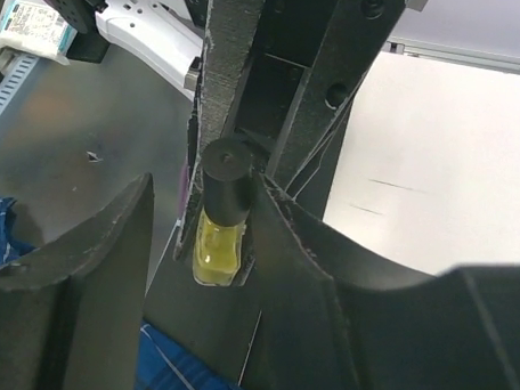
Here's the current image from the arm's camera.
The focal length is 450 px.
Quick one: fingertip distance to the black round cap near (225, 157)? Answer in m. 0.022 meters
